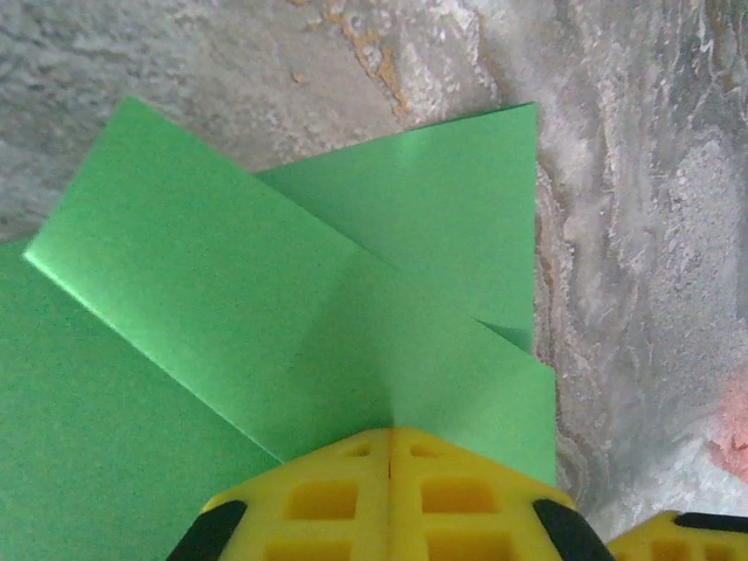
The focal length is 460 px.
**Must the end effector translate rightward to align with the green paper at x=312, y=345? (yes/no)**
no

